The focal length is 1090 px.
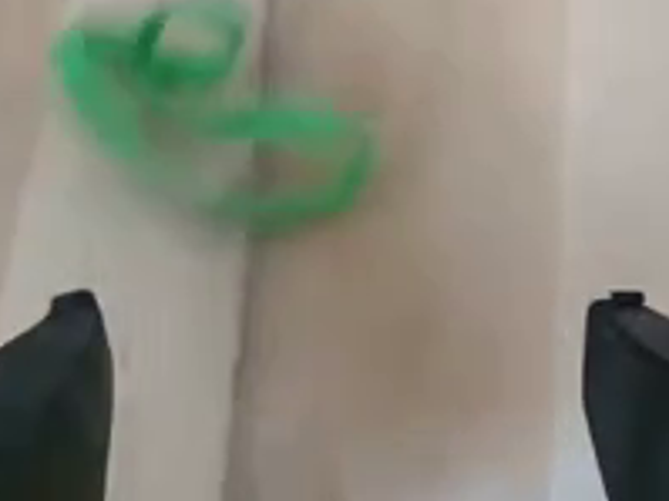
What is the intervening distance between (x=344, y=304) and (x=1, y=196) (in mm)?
57

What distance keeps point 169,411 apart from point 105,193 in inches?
1.43

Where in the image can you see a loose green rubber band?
(206, 112)

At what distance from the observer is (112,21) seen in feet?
0.595

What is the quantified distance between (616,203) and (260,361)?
6.7 cm

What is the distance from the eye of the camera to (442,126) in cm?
18.7

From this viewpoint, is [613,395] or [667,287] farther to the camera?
[667,287]

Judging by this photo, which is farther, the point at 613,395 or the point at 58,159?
the point at 58,159

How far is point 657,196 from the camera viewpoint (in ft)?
0.623

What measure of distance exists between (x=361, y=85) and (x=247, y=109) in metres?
0.020

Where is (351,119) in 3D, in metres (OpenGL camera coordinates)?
(0.002, 0.022, -0.184)

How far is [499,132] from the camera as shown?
0.188 m

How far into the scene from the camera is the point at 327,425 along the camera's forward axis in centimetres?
16.9

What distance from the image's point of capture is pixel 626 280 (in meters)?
0.184

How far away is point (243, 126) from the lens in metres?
0.180

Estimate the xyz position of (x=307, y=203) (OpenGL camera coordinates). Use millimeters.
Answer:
(-5, 8, -178)

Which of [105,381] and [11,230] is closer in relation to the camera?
[105,381]

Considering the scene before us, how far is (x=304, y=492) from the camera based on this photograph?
16.5 centimetres
